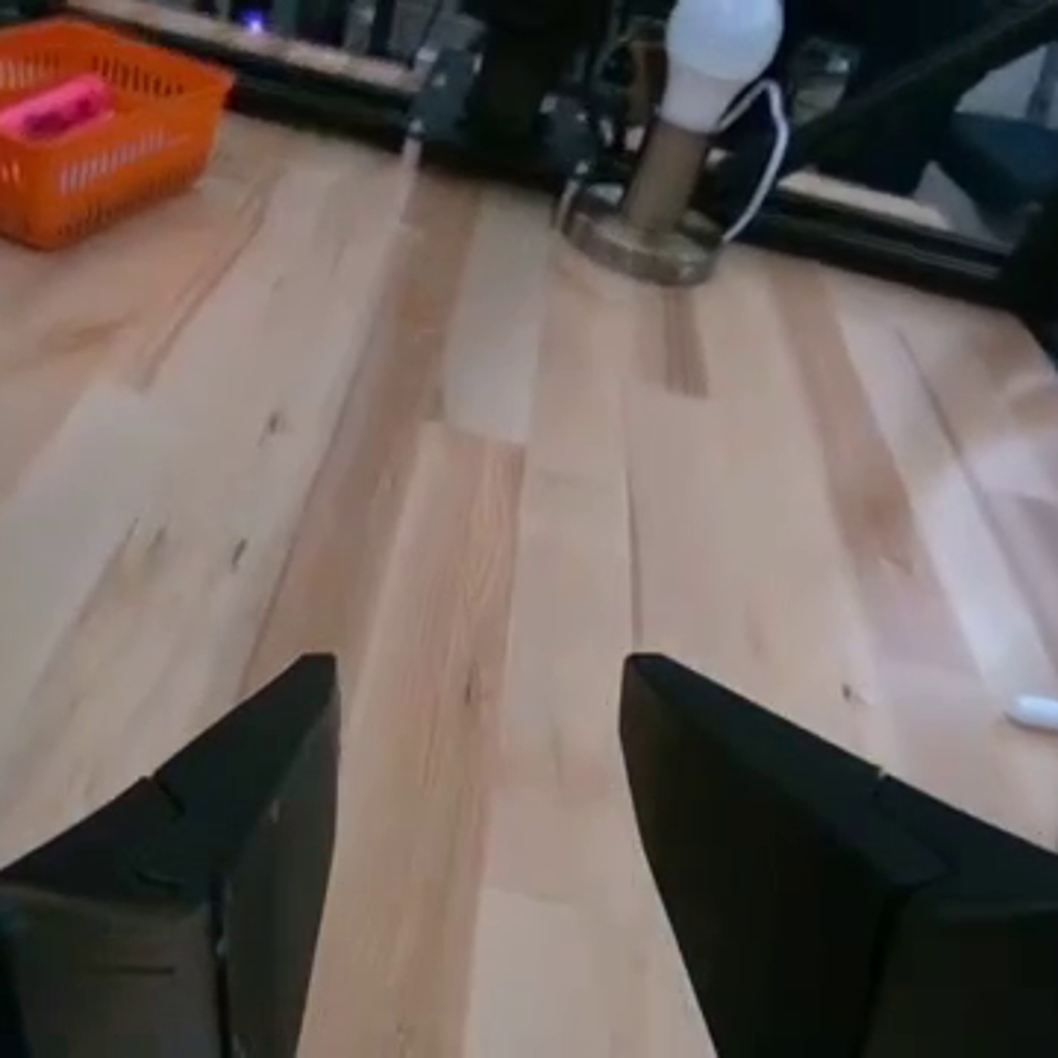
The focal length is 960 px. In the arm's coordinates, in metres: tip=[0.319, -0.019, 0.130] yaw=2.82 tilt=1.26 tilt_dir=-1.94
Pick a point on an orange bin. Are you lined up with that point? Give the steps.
Orange bin: pixel (48, 189)
Spot straight below the gripper: below the image
Error right in the image: about -0.157 m
Error up in the image: about 0.350 m
Image right, in the arm's axes = (cos(yaw), sin(yaw)) = (cos(2.82), sin(2.82)) = (-0.949, 0.316)
Image up, in the arm's axes = (-sin(yaw), cos(yaw)) = (-0.316, -0.949)
Move = error right * image right + error up * image up = -0.157 * (-0.949, 0.316) + 0.350 * (-0.316, -0.949) = (0.038, -0.382) m
Goal = tip + move = (0.319, -0.019) + (0.038, -0.382) = (0.357, -0.401) m
Distance to move = sqrt(0.038^2 + (-0.382)^2) = 0.384 m
Lined up (within 0.02 m)? 0.384 >= 0.02, so no
